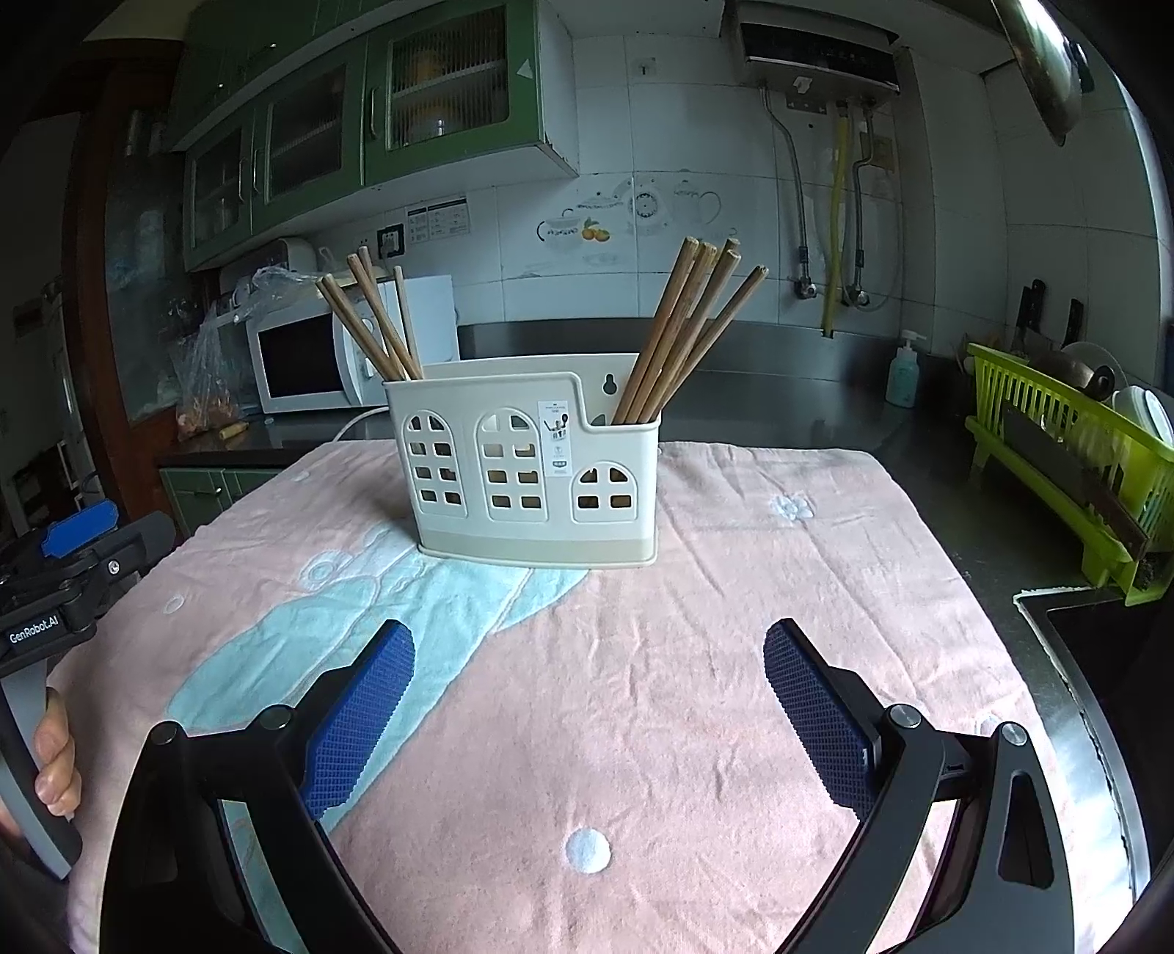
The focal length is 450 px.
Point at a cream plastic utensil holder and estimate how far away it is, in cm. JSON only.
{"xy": [511, 481], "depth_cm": 30.8}
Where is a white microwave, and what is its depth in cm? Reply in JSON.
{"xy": [307, 362], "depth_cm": 80.5}
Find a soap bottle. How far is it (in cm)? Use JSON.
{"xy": [902, 372], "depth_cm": 74.4}
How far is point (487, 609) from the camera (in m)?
0.294
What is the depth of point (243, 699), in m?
0.209
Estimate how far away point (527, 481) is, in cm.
30.7
